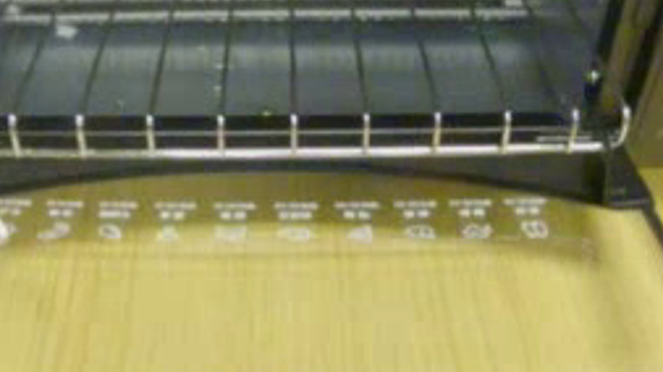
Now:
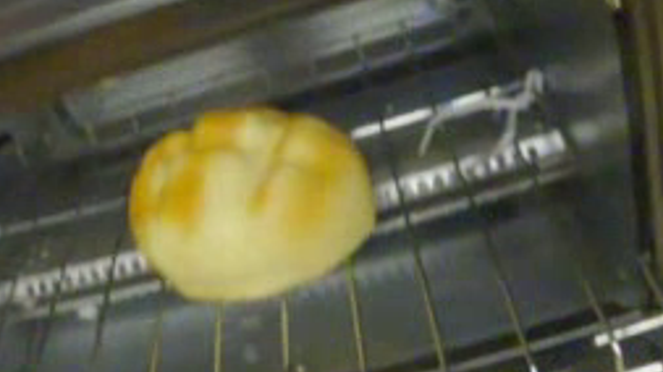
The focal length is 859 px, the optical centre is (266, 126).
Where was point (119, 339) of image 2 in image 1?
[103, 54]
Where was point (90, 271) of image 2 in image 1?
out of view
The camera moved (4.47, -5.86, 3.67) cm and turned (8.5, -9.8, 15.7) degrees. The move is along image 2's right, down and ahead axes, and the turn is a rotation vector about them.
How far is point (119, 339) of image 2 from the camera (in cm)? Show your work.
Match in image 1: (103, 54)
Lens distortion: too large to triangulate
Depth by eye ≈ 28.9 cm
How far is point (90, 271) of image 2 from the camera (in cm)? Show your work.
Match in image 1: out of view, so can't triangulate
Depth by eye ≈ 32.1 cm
